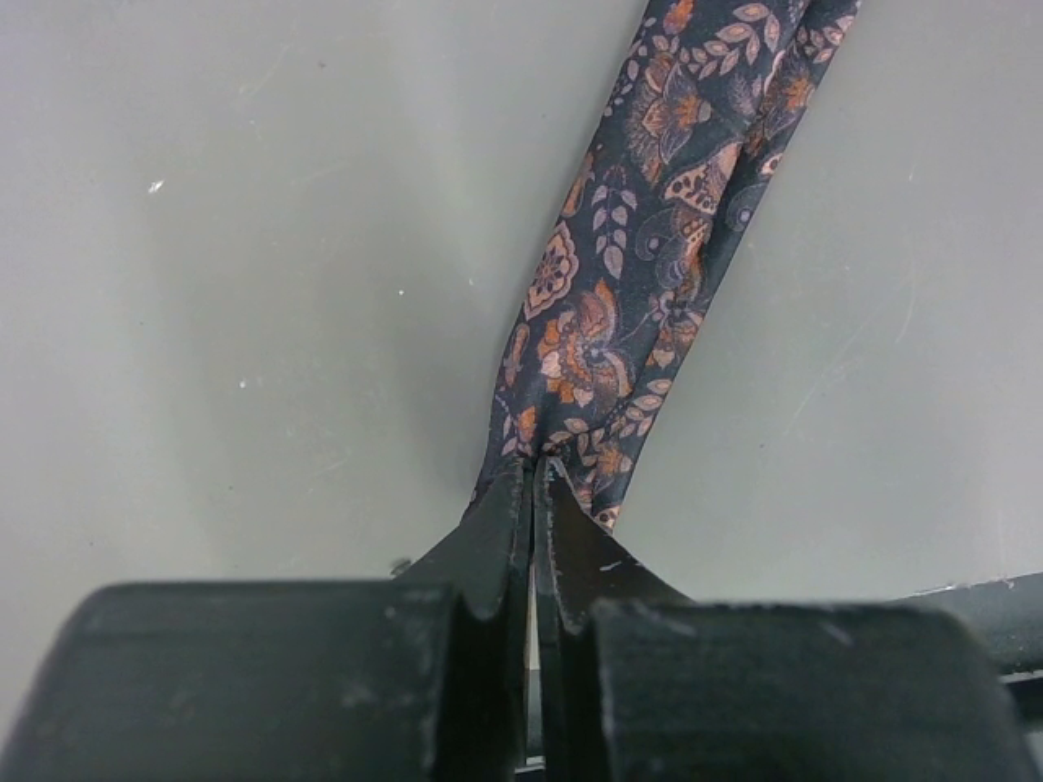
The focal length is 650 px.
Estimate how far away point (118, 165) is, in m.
0.151
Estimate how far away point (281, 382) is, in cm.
15.8
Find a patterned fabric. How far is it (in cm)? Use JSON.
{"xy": [719, 77], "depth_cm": 13.1}
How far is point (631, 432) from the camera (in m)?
0.148
